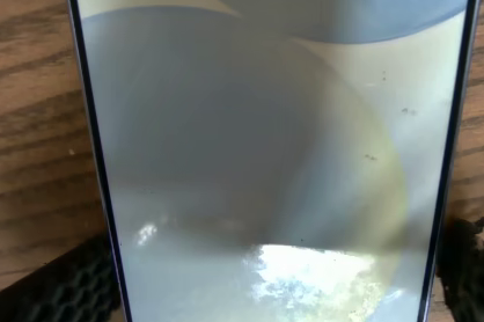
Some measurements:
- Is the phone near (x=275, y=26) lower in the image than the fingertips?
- No.
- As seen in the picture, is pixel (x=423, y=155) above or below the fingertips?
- In the picture, pixel (x=423, y=155) is above the fingertips.
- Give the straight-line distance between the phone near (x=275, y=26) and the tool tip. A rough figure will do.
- Looks like 0.06 m.
